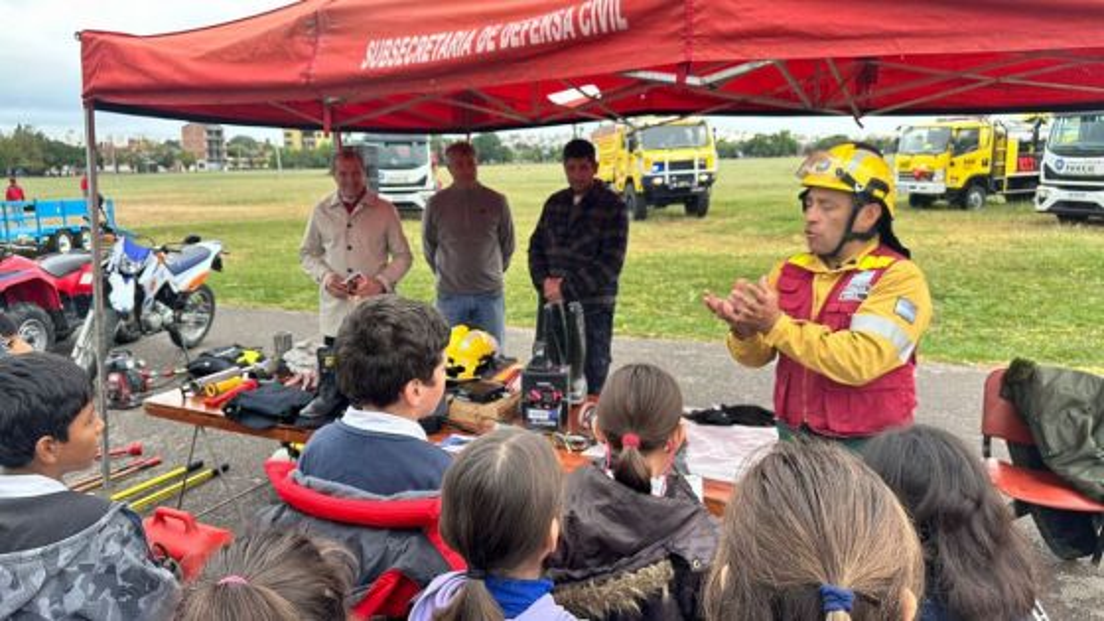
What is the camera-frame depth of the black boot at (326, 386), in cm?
338.5
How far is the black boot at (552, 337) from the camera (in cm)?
379.3
